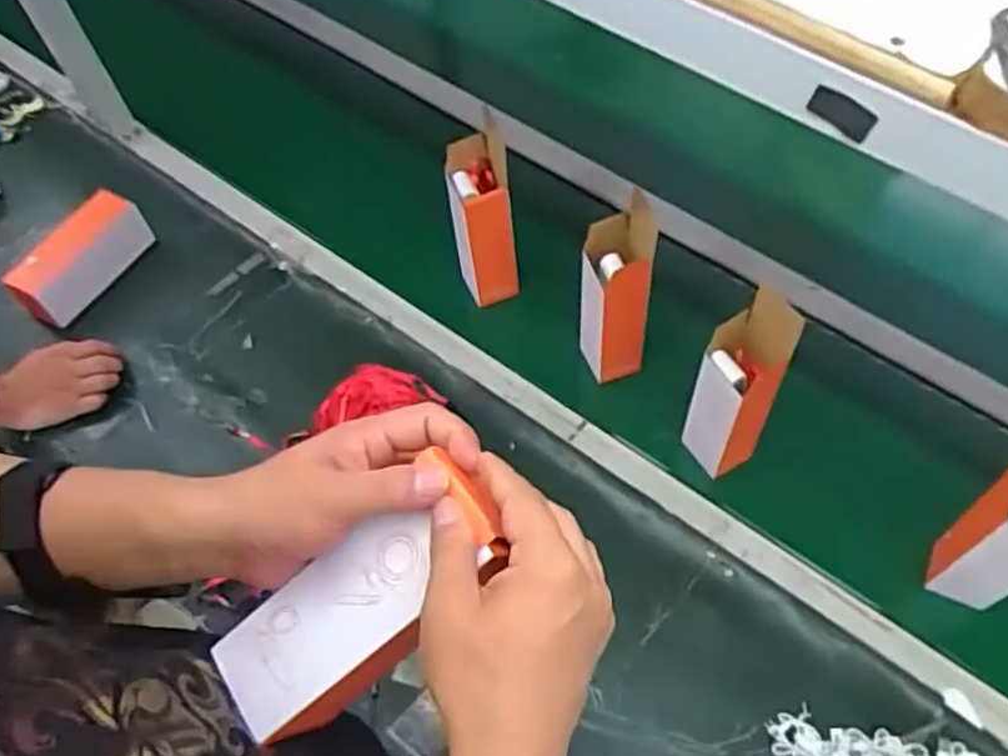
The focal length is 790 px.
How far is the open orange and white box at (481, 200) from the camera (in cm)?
94.7
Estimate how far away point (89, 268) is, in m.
0.962
